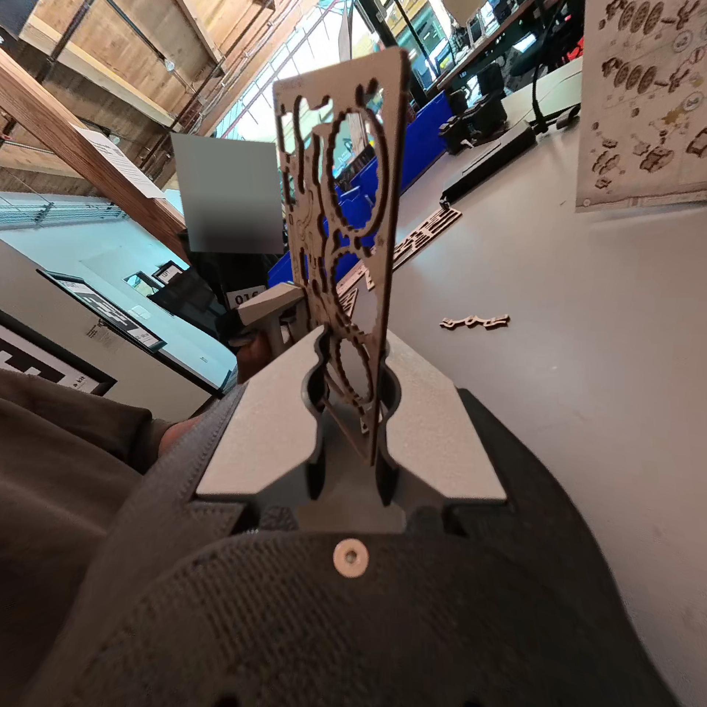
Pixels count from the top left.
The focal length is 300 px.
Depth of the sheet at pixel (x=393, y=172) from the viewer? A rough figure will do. 83 millimeters
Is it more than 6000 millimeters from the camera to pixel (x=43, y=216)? No
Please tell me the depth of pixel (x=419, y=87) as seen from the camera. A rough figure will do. 1346 millimeters
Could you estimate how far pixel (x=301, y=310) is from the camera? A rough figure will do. 182 millimeters
